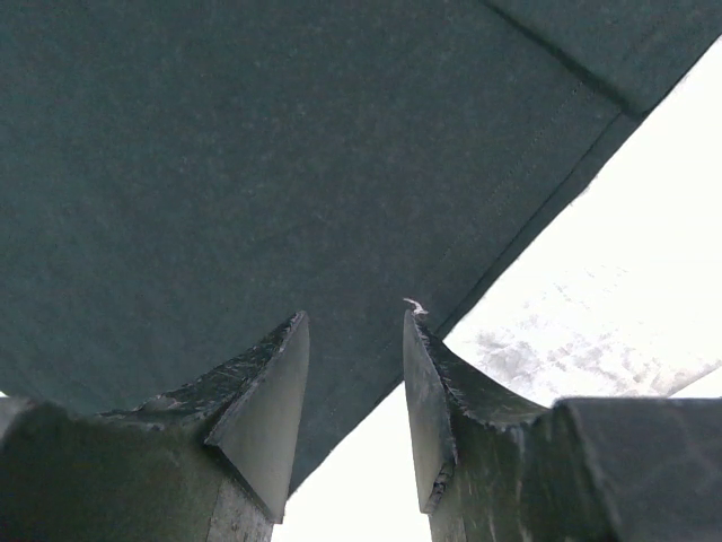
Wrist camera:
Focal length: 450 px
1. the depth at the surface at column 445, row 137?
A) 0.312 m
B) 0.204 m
B
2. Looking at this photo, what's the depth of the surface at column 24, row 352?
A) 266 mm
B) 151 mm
A
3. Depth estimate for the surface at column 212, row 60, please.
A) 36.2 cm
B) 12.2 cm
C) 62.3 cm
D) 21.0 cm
D
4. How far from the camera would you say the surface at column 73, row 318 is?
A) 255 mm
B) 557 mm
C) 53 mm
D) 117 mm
A
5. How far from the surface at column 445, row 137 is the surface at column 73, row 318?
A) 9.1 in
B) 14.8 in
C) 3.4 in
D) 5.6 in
A
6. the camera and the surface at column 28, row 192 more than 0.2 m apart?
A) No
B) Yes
B
